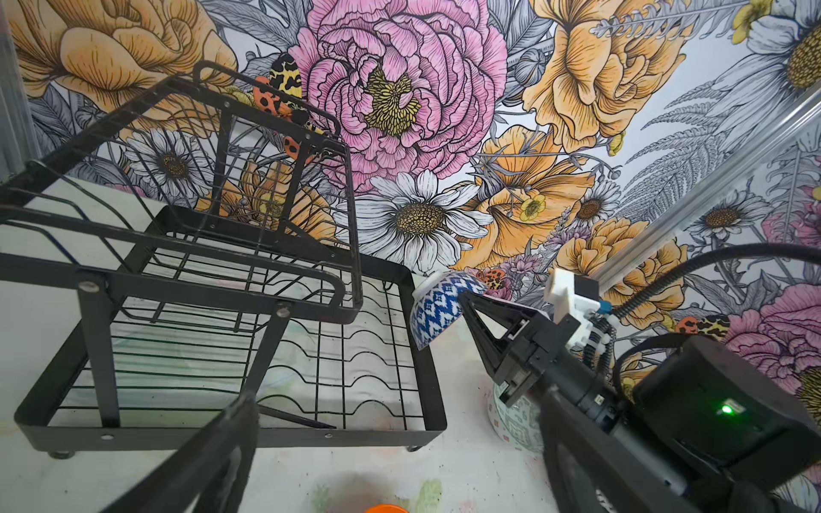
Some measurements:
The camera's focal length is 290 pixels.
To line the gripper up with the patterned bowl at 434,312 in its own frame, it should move 3.8 cm to the right and 12.6 cm down.
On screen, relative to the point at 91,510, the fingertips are higher.
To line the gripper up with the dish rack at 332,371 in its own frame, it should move 10.0 cm to the left and 24.7 cm down.
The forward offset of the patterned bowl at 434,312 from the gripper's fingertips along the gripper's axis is 20.5 cm.
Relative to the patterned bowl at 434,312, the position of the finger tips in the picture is lower.
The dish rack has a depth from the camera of 41.5 cm.
